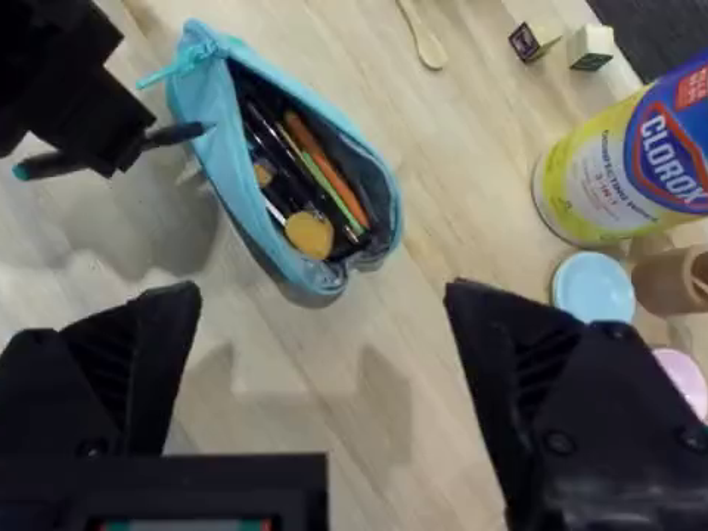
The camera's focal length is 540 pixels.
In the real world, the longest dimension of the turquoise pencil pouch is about 215 millimetres.
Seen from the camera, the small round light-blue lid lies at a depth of 483 millimetres.
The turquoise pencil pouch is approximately 104 millimetres in width.
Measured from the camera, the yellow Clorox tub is 370 millimetres away.
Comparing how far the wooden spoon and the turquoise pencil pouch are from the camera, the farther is the wooden spoon.
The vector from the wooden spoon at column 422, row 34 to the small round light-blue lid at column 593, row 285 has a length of 278 millimetres.
